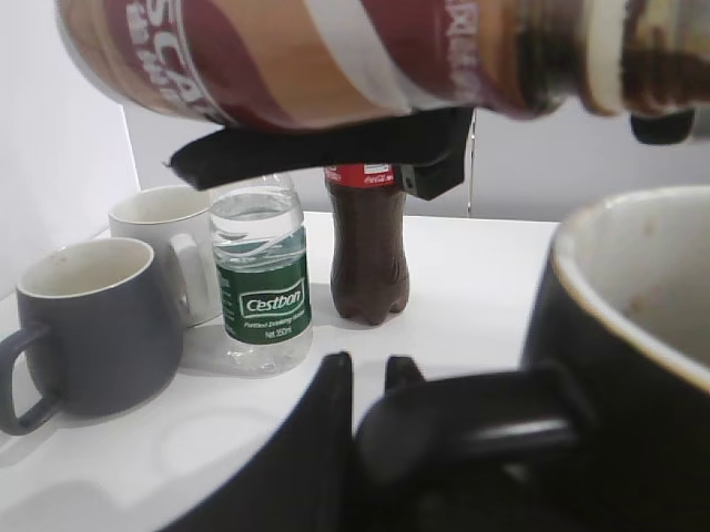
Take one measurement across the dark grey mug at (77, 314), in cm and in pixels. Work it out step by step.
Actual size ~ 11.1 cm
Endpoints: (63, 249), (100, 416)
Size in the image = sqrt((100 - 63)**2 + (416 - 249)**2) = 171 px
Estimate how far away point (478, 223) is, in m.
0.58
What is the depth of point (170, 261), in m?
0.39
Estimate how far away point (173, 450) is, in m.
0.31
